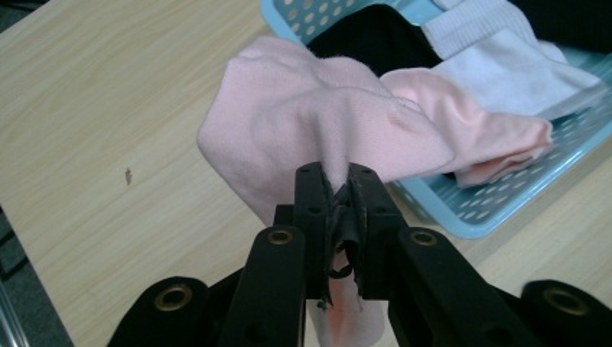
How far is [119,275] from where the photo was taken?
0.880ft

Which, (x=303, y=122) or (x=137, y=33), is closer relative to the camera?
(x=303, y=122)

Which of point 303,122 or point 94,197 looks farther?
point 94,197

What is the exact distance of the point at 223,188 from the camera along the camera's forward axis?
277 millimetres

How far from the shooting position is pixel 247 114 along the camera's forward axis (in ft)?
0.38

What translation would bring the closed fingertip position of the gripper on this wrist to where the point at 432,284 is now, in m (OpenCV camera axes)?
(0.012, 0.012, -0.060)

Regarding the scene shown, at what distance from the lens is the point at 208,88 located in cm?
29.7

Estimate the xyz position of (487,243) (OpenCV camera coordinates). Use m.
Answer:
(0.148, 0.057, 0.254)

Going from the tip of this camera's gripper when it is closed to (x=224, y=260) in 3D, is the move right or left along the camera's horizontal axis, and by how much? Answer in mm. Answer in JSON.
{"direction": "left", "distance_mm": 79}

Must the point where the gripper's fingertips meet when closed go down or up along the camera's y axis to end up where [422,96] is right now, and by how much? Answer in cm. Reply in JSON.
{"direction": "up", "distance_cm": 7.1}

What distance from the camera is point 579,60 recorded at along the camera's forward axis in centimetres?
27.6

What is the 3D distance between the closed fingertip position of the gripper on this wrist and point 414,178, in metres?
0.09

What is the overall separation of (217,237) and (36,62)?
0.863ft

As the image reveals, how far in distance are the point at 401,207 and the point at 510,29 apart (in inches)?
6.74

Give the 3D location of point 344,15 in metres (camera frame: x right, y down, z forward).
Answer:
(0.035, -0.146, 0.287)

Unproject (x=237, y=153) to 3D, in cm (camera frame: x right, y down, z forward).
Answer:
(-2.4, -0.7, 11.0)

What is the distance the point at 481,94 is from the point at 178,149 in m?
0.27

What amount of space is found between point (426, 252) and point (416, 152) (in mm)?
58

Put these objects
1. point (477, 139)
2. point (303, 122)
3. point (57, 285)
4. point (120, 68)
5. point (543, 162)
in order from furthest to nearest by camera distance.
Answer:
point (120, 68)
point (57, 285)
point (477, 139)
point (543, 162)
point (303, 122)

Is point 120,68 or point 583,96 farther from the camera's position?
point 120,68

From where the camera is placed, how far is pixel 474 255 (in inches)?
9.92

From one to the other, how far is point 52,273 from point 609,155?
19.22 inches

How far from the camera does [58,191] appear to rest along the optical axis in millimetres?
287

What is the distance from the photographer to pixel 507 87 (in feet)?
0.82

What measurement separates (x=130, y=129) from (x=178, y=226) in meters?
0.10

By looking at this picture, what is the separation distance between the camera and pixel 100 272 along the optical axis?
0.885 feet

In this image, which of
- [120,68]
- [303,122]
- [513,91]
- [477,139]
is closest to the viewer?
[303,122]
